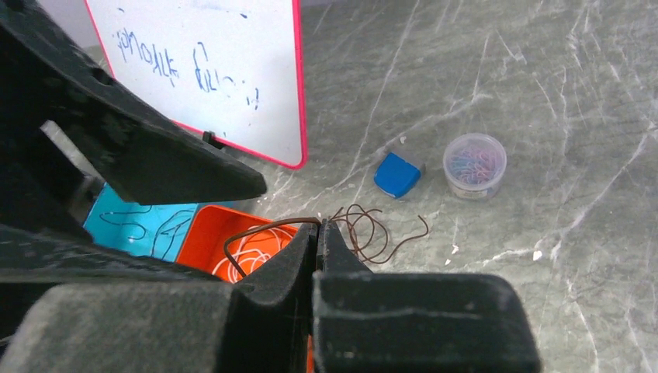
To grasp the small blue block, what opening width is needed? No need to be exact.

The small blue block: about 5 cm.

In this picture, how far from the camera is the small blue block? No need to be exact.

Its depth is about 39 cm.

